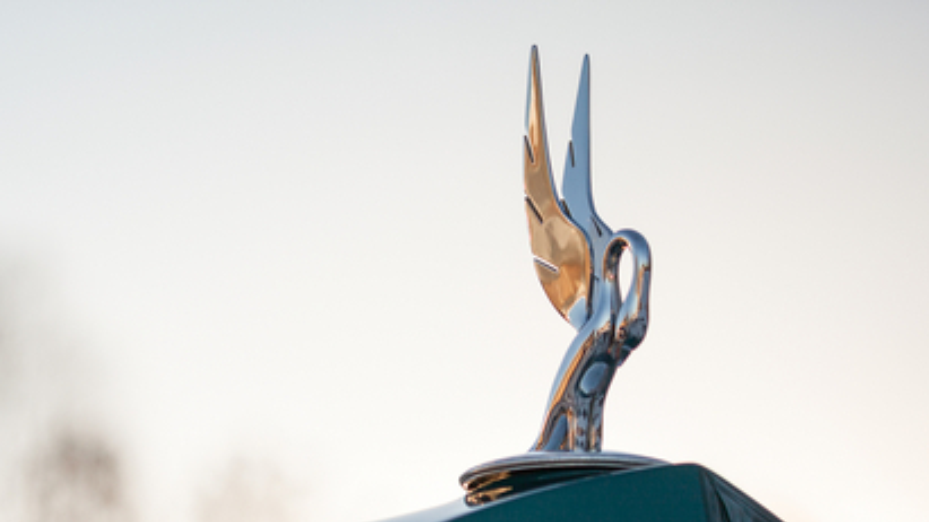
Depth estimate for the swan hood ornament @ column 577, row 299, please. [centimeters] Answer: 91.5 centimeters
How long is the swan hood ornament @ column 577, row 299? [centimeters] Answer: 17.5 centimeters
